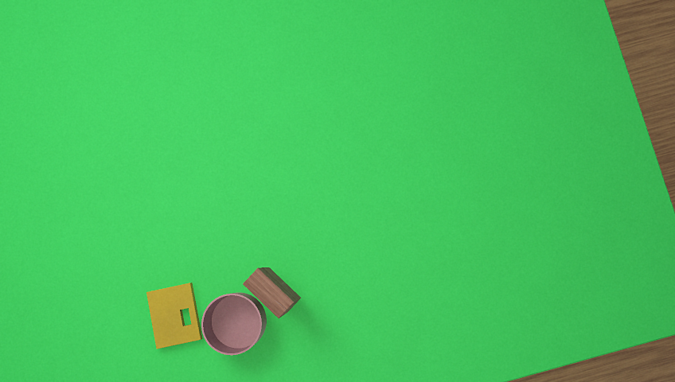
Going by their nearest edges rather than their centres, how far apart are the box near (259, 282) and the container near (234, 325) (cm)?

Approx. 1.6 centimetres

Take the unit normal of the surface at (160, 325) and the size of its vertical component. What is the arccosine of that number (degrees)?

Approx. 0°

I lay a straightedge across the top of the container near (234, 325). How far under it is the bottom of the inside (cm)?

Approx. 5.3 centimetres

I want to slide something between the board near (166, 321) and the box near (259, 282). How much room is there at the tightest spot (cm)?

Approx. 9.1 centimetres

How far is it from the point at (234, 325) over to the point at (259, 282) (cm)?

Approx. 14.2 centimetres

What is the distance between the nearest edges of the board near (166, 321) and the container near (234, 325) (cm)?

Approx. 1.5 centimetres

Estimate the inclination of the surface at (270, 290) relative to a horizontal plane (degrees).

Approx. 0°

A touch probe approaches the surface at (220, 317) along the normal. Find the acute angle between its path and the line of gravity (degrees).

Approx. 0°

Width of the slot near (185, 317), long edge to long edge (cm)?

Approx. 1.3 centimetres

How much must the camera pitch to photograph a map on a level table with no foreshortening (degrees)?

Approx. 6°

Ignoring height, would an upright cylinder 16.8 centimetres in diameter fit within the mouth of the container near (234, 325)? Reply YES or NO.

NO

